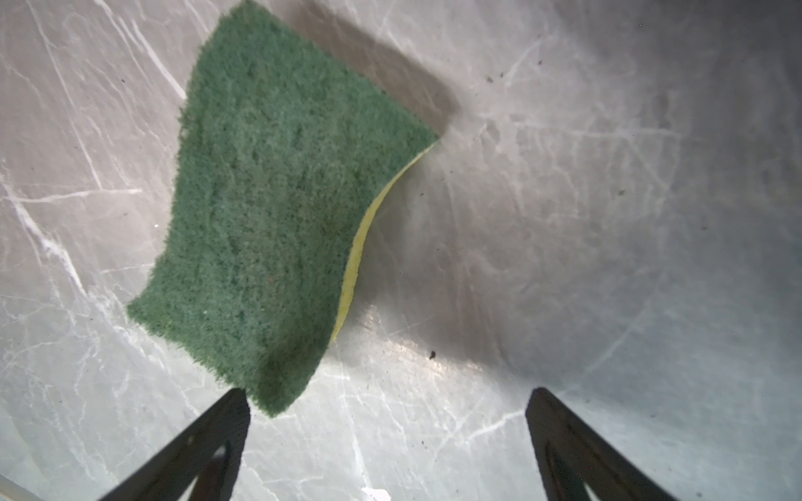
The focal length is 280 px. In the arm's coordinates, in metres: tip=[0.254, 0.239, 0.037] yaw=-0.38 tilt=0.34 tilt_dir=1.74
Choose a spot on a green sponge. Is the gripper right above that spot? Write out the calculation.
Green sponge: at (299, 143)
Going straight down, the gripper lands at: (399, 360)
Error right in the picture ≈ -0.027 m
Error up in the picture ≈ 0.079 m
Picture right, in the arm's axes = (cos(yaw), sin(yaw)) = (cos(-0.38), sin(-0.38)) = (0.929, -0.371)
Picture up, in the arm's axes = (-sin(yaw), cos(yaw)) = (0.371, 0.929)
Move = error right × picture right + error up × picture up = -0.027 × (0.929, -0.371) + 0.079 × (0.371, 0.929) = (0.004, 0.083) m
New position = tip + move = (0.254, 0.239) + (0.004, 0.083) = (0.258, 0.322) m
Distance to move = √(0.004² + 0.083²) = 0.083 m
Lined up (within 0.02 m)? 0.083 ≥ 0.02, so no
